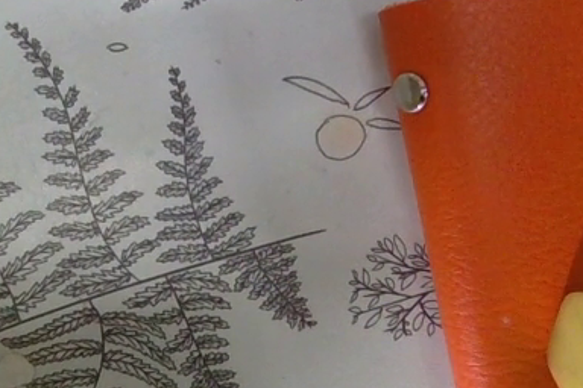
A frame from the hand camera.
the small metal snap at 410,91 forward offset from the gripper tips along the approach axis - 1.5 cm
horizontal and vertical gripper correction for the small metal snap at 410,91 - 2.3 cm right; 3.4 cm up
